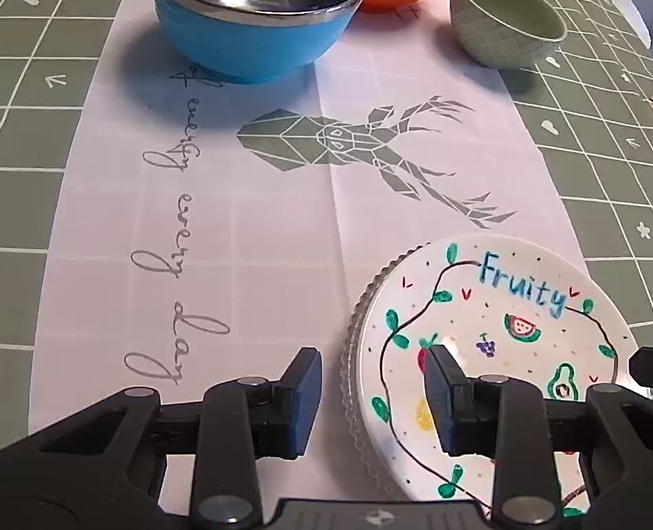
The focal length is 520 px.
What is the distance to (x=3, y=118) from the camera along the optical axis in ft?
0.82

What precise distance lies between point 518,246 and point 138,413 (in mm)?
208

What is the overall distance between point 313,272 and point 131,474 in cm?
18.2

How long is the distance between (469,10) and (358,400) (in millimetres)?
293

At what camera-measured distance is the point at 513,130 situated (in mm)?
346

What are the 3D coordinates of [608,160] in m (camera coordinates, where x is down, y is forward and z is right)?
(-0.082, 0.361, 0.223)

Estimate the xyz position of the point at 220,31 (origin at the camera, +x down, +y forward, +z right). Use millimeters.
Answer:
(-118, 242, -56)

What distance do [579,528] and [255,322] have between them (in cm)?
18.7

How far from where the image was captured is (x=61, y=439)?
0.08 m

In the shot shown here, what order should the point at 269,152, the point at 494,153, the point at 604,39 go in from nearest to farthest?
the point at 269,152
the point at 494,153
the point at 604,39

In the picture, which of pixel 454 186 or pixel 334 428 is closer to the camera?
pixel 334 428

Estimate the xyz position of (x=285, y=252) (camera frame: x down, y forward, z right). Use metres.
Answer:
(-0.006, 0.251, -0.020)

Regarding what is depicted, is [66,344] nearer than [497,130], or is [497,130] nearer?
[66,344]

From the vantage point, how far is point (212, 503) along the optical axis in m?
0.06

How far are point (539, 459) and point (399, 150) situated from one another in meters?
0.26

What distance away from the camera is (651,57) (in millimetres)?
515

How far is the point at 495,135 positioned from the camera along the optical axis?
33.7cm

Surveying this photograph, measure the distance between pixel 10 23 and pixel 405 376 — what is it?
350mm

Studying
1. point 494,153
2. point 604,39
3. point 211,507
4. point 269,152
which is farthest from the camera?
point 604,39

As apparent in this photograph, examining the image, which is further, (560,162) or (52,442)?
(560,162)

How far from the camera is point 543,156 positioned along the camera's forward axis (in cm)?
34.0

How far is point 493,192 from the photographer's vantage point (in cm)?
30.6

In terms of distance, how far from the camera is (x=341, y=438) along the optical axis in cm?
20.9
